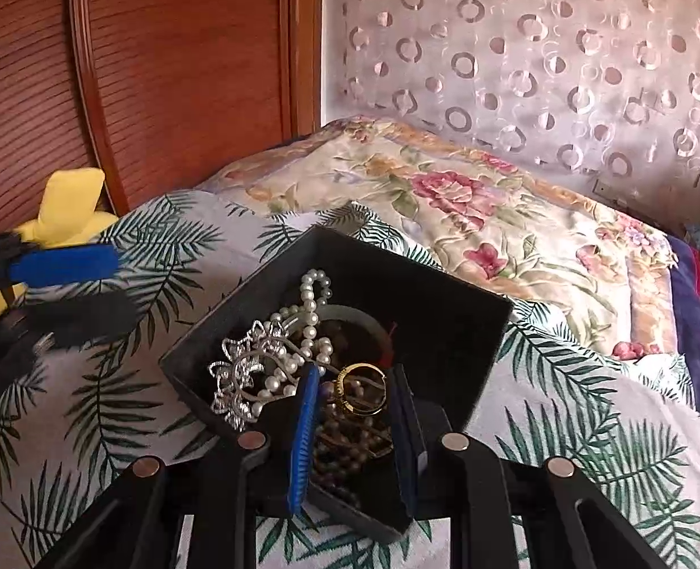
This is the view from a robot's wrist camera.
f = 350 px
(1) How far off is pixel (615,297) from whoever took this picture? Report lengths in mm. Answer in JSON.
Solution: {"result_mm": 664}
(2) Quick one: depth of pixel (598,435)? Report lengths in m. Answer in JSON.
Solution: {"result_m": 0.165}
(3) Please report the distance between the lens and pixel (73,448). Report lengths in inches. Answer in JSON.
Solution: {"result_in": 6.0}
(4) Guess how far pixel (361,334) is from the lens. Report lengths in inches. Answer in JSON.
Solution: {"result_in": 8.4}
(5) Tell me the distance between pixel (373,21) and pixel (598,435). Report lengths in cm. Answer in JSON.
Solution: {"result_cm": 216.3}
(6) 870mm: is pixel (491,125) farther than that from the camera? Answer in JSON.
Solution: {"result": true}
